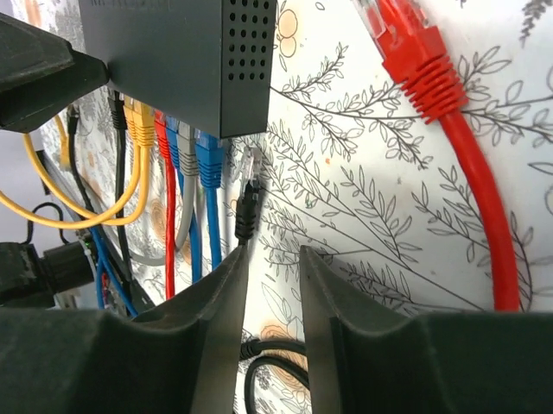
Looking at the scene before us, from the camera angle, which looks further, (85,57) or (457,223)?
(85,57)

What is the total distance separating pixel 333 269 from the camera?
0.142 m

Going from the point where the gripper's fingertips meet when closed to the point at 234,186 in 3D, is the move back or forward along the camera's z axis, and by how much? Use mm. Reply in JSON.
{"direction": "forward", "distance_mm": 31}

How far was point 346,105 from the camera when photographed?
0.382 ft

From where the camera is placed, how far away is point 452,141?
9.0 centimetres

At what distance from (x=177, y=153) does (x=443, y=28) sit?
139 mm

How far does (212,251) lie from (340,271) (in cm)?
8.3

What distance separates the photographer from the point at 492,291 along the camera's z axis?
97mm

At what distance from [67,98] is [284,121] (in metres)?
0.146

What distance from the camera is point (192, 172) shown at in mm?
182

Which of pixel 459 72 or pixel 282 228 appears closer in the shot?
pixel 459 72

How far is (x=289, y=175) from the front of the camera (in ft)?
0.481

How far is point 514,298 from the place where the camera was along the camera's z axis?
90mm

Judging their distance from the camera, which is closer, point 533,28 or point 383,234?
point 533,28

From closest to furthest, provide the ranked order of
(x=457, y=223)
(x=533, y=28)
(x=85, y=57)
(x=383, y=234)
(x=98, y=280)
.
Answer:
(x=533, y=28) < (x=457, y=223) < (x=383, y=234) < (x=85, y=57) < (x=98, y=280)

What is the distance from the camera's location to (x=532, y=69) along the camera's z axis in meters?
0.078

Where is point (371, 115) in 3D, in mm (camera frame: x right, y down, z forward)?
(31, -31, 111)

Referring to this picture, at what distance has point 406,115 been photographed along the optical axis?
102mm

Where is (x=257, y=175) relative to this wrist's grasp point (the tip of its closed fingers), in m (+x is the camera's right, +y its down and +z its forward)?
(-0.008, -0.036, 0.011)

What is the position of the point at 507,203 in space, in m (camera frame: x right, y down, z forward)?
(0.061, -0.002, 0.088)

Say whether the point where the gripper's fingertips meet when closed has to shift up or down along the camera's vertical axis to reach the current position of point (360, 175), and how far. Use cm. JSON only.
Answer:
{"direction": "up", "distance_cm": 3.2}

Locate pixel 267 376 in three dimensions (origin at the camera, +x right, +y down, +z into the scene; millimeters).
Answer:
(-6, 103, 210)

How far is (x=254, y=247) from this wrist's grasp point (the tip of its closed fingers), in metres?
0.035

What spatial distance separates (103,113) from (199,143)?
0.197m

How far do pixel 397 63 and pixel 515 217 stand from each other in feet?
0.168

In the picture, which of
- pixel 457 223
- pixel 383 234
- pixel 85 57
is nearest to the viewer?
pixel 457 223
